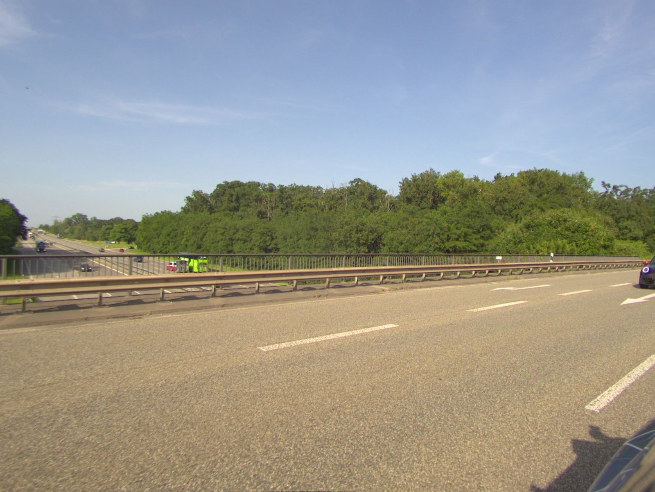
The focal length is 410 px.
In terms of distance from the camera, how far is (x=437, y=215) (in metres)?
60.3

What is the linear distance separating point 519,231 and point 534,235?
1902mm

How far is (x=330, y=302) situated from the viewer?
34.4 feet

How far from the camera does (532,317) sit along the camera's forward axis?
8681 millimetres

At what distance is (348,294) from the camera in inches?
486

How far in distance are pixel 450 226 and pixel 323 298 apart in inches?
1939

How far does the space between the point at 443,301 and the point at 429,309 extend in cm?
130

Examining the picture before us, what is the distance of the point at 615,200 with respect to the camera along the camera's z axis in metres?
59.5

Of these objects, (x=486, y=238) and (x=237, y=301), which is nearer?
(x=237, y=301)

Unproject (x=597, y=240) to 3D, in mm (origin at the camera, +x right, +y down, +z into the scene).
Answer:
(27269, -497, 42346)

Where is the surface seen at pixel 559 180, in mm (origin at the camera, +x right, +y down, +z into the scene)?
(40293, -11049, 72517)

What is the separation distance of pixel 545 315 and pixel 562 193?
241 ft

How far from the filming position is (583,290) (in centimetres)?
1482

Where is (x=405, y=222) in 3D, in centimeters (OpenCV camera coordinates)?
(1146, -338, 6049)

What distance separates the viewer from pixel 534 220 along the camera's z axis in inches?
1876

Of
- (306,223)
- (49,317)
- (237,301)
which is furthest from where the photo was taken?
(306,223)

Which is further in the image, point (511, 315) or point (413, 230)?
point (413, 230)

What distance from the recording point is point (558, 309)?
9.90 metres

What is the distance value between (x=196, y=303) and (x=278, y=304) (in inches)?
76.8

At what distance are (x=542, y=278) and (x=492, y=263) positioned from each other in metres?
2.69

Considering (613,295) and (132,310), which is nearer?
(132,310)

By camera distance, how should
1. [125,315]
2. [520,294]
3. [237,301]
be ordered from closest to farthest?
1. [125,315]
2. [237,301]
3. [520,294]

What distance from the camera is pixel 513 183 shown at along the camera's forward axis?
70749 millimetres
